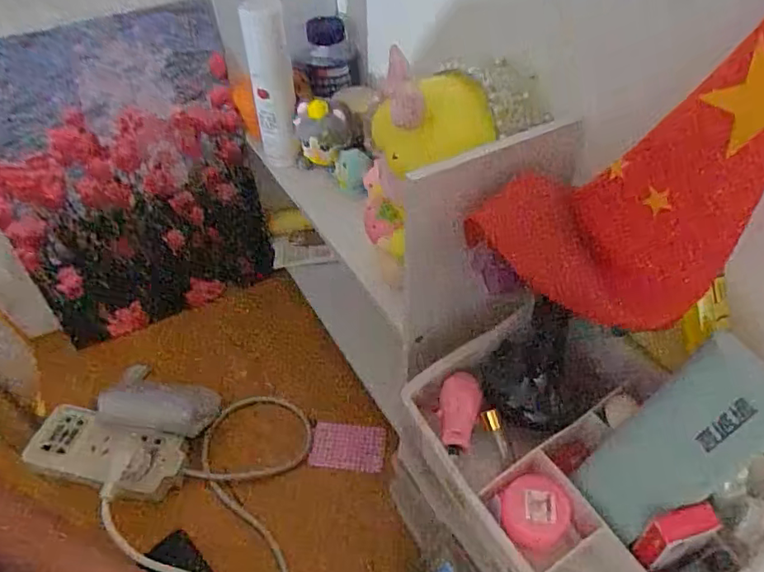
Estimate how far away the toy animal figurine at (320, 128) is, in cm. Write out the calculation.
Opposite edges: (324, 98), (324, 167)
Real size ≈ 7.7 cm
Apparent size = 167 − 98 = 69 px
Focal length ≈ 550 px
Depth = focal length × real size / apparent size = 550 × 7.7 / 69 = 61.4 cm
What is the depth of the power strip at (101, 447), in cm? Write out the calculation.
Opposite edges: (33, 434), (180, 477)
Real size ≈ 17.5 cm
Apparent size = √((180 − 33)² + (477 − 434)²) = 153 px
Depth = focal length × real size / apparent size = 550 × 17.5 / 153 = 62.9 cm
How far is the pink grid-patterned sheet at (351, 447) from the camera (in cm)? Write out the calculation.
Opposite edges: (312, 442), (385, 451)
Real size ≈ 8.8 cm
Apparent size = √((385 − 312)² + (451 − 442)²) = 74 px
Depth = focal length × real size / apparent size = 550 × 8.8 / 74 = 65.4 cm
